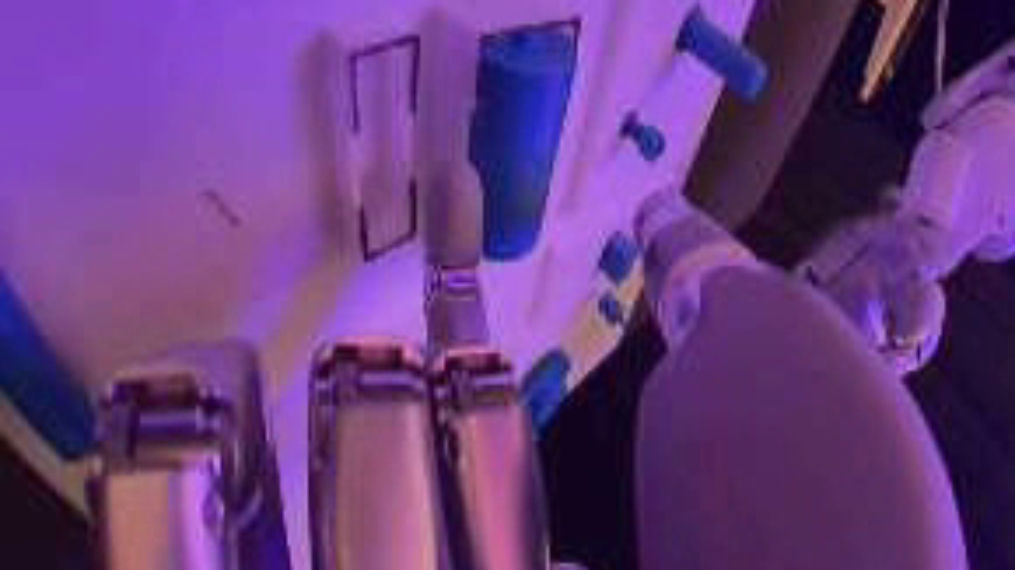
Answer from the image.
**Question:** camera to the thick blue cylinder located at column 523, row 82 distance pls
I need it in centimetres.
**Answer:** 12.0 cm

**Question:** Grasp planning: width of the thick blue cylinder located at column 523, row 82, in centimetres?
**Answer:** 2.6 cm

